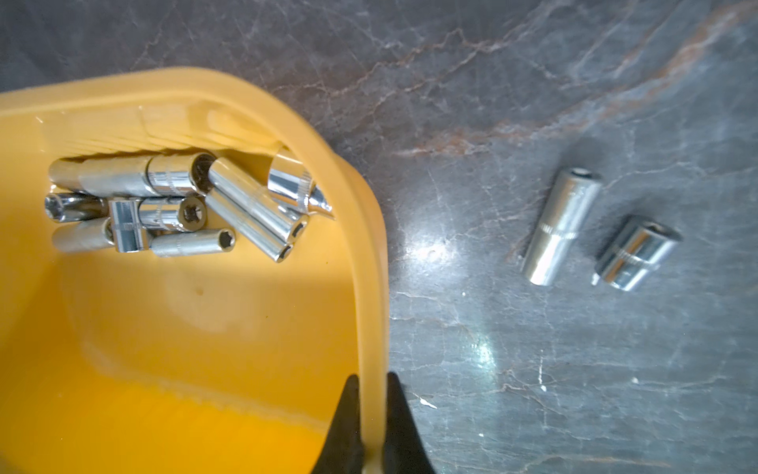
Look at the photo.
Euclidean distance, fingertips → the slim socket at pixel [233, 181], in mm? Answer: approximately 101 millimetres
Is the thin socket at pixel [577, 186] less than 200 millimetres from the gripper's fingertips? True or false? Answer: true
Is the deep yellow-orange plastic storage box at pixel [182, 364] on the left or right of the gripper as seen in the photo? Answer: left
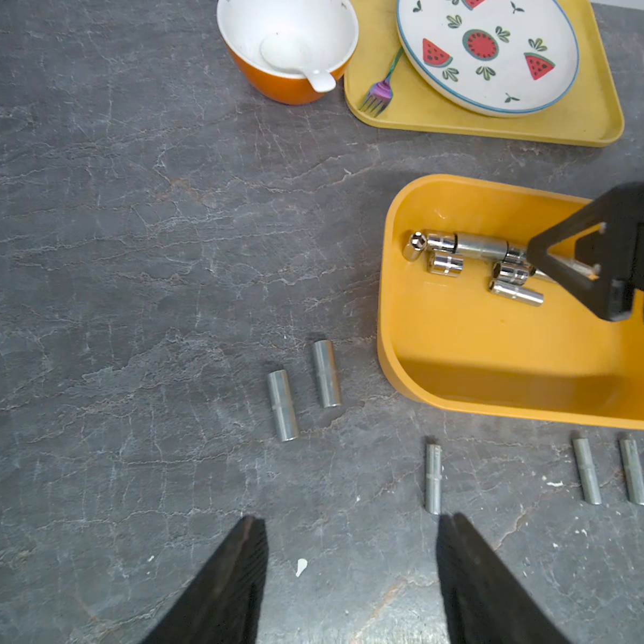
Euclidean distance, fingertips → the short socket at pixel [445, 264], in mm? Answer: approximately 247 millimetres
